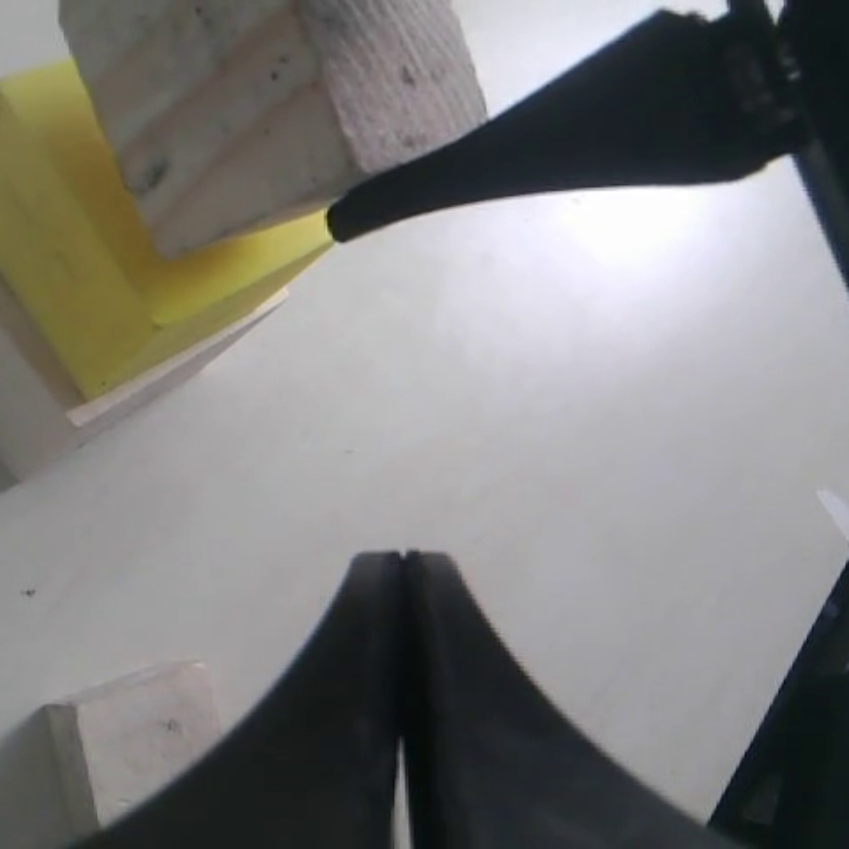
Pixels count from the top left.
How far do I need to slide sideways to line up with the yellow cube at pixel [45, 202]? Answer: 7.8 centimeters to the left
which direction should the robot hand go, and how much, to face the small wooden cube at pixel [128, 734] straight on Answer: 7.9 centimeters to the left, then 10.9 centimeters down
Along the approach vector, what's the offset from the TCP to the small wooden cube at pixel [128, 734]? Answer: roughly 9.8 centimeters
Distance the end effector must still advance to draw level with the yellow cube at pixel [45, 202]? Answer: roughly 8.9 centimeters
